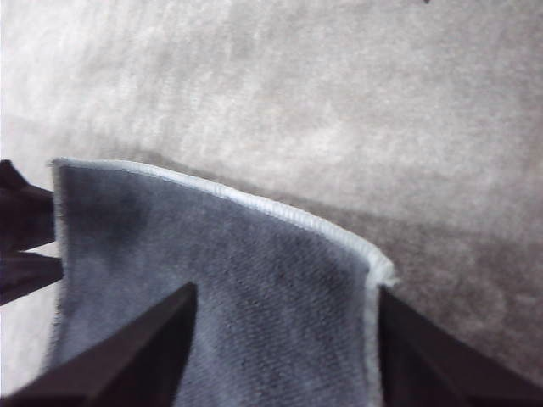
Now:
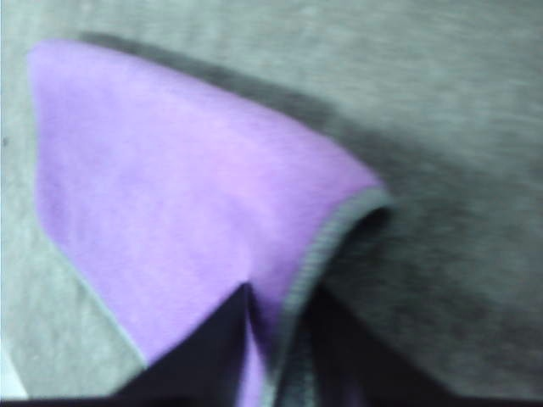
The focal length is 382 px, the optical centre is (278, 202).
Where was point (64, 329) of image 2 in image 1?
out of view
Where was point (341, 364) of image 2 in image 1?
on the gripper
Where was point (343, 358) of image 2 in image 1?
on the gripper
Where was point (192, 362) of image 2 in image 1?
on the gripper
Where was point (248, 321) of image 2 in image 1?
on the gripper
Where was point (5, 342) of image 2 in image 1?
out of view
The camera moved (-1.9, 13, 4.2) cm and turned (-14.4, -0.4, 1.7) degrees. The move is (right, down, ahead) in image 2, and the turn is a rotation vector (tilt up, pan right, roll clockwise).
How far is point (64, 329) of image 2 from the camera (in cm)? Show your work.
Same point in image 1: out of view, so can't triangulate
Depth ≈ 26.6 cm
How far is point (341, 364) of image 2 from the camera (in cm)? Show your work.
Same point in image 1: it moves with the camera, so can't triangulate
Depth ≈ 7.8 cm
